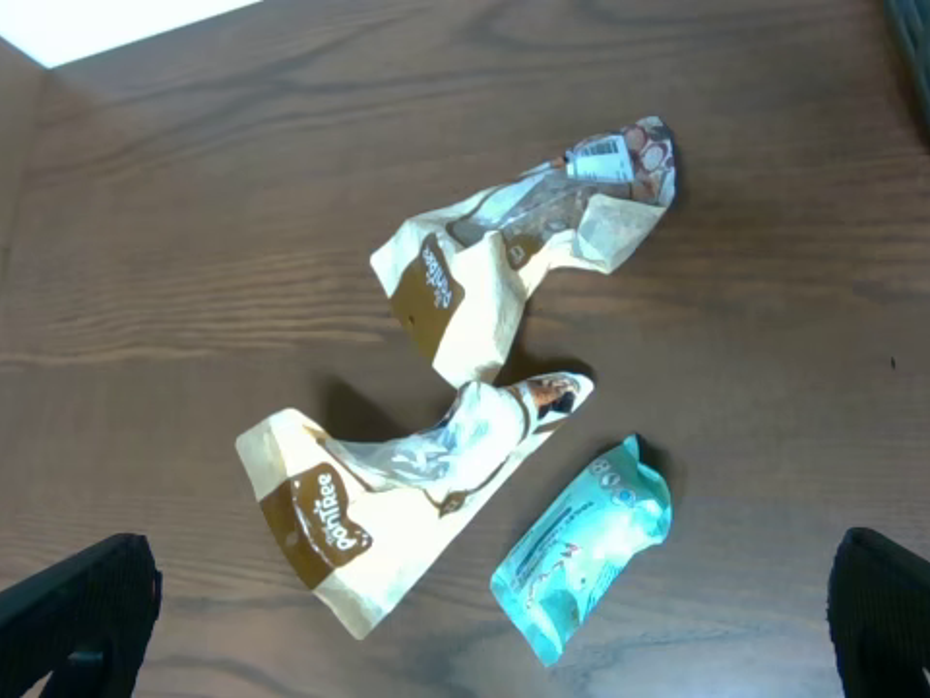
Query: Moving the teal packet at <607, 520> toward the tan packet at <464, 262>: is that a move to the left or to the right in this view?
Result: left
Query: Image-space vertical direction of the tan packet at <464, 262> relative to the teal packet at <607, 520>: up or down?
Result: up
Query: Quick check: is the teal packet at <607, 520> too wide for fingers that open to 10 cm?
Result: no
